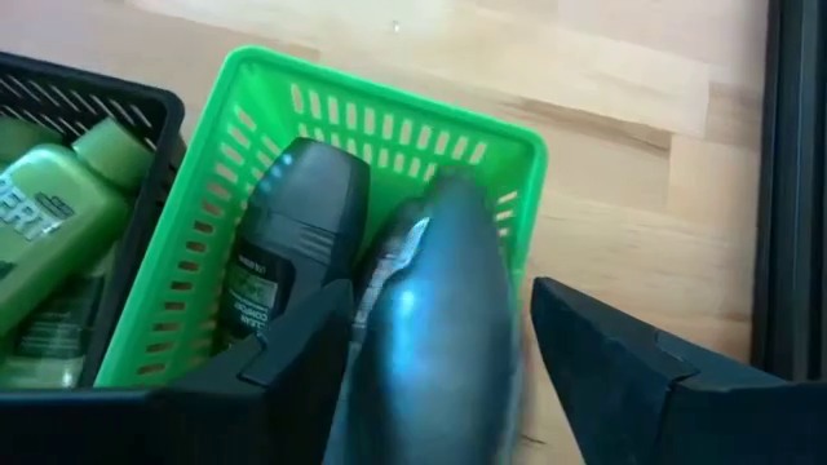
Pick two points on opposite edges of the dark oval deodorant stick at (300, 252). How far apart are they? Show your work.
Physical size: about 4.3 cm
Edge pixels: (236, 234), (352, 267)
Size in the image = sqrt((352 - 236)^2 + (267 - 234)^2) = 121 px
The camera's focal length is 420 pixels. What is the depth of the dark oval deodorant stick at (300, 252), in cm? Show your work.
Distance = focal length * physical size / size in the image = 420 * 4.3 / 121 = 14.9 cm
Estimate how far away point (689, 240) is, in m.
0.20
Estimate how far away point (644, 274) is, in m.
0.20
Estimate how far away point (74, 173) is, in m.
0.13
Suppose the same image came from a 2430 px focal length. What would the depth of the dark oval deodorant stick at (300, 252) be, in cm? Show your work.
Distance = focal length * physical size / size in the image = 2430 * 4.3 / 121 = 86.4 cm
